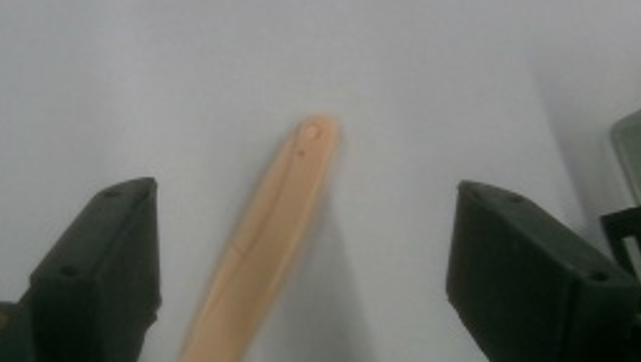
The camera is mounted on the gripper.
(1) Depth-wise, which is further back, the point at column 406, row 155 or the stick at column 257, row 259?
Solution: The point at column 406, row 155
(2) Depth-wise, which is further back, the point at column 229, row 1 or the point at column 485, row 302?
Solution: The point at column 229, row 1
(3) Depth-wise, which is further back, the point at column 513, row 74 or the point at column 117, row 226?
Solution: The point at column 513, row 74
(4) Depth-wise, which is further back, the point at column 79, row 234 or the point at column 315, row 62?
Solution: The point at column 315, row 62
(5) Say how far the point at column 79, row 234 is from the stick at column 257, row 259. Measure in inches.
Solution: About 2.5 inches
